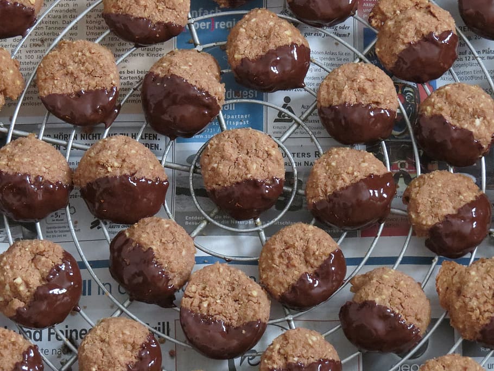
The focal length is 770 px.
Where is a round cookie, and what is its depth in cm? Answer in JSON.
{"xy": [121, 180], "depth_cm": 37.0}
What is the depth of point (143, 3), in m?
0.386
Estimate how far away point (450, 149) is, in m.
0.386
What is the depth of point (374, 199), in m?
0.375
